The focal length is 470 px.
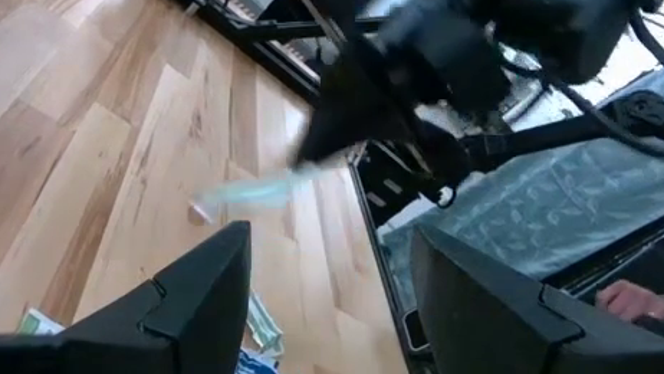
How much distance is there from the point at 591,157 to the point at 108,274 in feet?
7.69

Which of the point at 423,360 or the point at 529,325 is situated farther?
the point at 423,360

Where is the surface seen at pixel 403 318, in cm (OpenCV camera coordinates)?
(7.4, 14.0, 51.1)

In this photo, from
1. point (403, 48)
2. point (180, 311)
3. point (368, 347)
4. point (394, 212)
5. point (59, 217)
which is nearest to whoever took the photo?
point (180, 311)

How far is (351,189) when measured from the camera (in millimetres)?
669

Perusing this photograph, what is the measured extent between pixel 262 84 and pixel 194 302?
2.125ft

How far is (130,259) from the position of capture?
29.1 centimetres

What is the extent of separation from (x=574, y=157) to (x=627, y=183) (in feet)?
0.77

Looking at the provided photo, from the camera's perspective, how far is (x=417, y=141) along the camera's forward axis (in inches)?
13.60

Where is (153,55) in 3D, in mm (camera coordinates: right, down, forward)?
(-196, -144, 488)

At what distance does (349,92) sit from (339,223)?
0.908 ft

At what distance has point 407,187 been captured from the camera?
0.90 m

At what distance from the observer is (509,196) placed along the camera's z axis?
239.9 cm

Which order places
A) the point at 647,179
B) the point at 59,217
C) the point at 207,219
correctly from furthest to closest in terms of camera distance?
the point at 647,179 → the point at 207,219 → the point at 59,217

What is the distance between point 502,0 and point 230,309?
0.31m

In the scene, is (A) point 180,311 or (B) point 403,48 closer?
(A) point 180,311

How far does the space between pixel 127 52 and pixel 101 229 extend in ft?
0.79

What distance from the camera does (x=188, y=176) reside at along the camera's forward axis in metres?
0.40

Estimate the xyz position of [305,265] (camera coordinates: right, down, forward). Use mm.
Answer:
(-27, 75, 449)

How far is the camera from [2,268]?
225mm

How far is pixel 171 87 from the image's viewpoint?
1.555 ft

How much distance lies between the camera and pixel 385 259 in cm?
59.8

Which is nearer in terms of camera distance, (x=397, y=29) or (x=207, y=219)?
(x=397, y=29)
